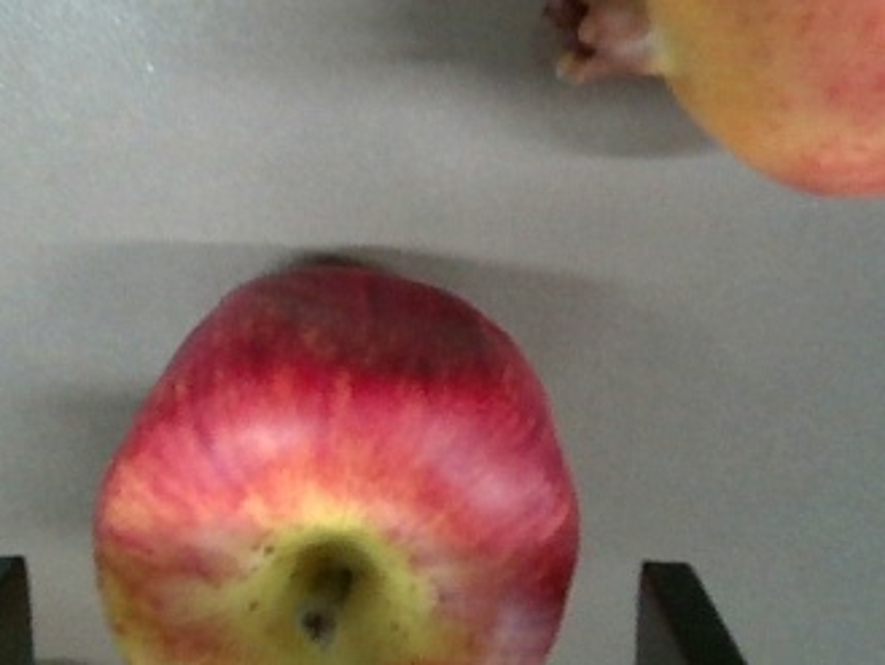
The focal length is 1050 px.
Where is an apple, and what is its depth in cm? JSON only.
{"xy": [340, 520], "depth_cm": 13.3}
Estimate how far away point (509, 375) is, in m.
0.147
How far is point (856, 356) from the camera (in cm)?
19.6
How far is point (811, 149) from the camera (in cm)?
12.9
